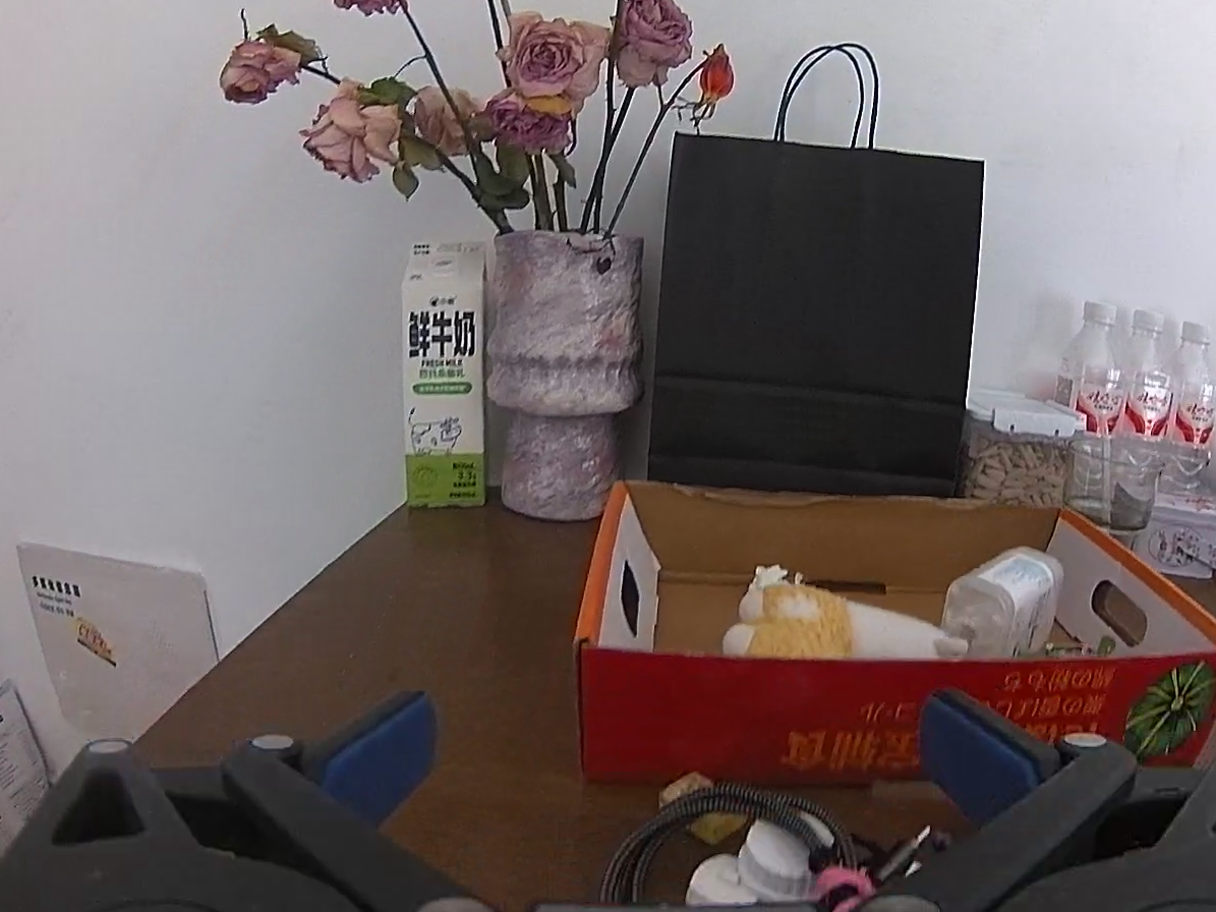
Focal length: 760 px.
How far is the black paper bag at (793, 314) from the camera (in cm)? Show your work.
True span: about 25.0 cm
Edge pixels: (659, 306), (973, 327)
Span in the image = sqrt((973 - 659)^2 + (327 - 306)^2) = 315 px
Depth = focal length * true span / span in the image = 760 * 25.0 / 315 = 60.3 cm
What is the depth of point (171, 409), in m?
0.757
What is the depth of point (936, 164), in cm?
52.8
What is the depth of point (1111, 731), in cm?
31.3
